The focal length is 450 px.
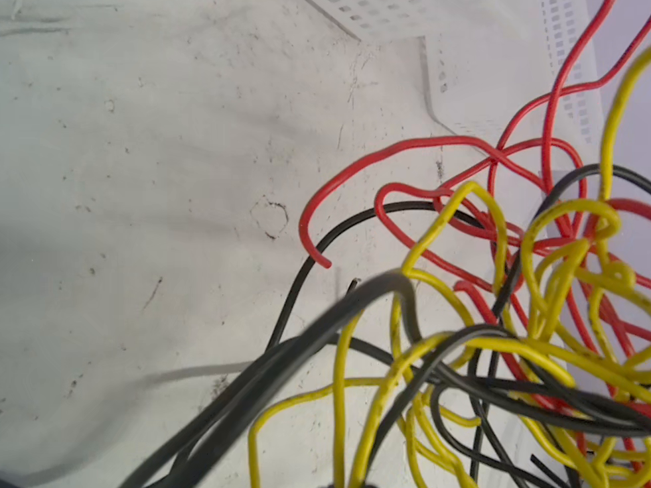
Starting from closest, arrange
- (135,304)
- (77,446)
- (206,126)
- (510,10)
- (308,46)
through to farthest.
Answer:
(77,446), (135,304), (206,126), (510,10), (308,46)

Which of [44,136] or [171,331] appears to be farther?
[171,331]

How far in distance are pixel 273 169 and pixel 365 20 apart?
11.8 centimetres

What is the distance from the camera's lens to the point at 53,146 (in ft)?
0.51

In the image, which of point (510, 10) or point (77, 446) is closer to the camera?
point (77, 446)

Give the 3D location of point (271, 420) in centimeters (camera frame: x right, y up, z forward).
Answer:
(-2.4, -7.6, 20.4)

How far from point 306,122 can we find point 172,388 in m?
0.15

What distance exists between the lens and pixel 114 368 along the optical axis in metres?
0.16

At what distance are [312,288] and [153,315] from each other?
0.296ft

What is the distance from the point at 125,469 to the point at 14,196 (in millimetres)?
90

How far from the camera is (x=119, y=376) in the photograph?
15.8cm

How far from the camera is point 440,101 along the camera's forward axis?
0.37 metres

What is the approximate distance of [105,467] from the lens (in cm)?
14.9

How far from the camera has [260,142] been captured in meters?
0.23

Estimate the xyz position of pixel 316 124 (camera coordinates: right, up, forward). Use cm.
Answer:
(-0.4, 6.5, 26.6)

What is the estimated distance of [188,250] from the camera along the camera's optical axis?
0.613ft

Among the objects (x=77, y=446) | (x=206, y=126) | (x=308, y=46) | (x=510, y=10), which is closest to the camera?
(x=77, y=446)

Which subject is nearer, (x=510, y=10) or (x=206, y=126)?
(x=206, y=126)

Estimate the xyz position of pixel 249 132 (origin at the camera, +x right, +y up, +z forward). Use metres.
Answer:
(-0.037, 0.050, 0.224)

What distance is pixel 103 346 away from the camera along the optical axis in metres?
0.16

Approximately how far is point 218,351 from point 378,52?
0.804 ft

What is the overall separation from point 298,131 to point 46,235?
13.9 cm

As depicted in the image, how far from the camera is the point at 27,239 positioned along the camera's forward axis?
0.14 meters
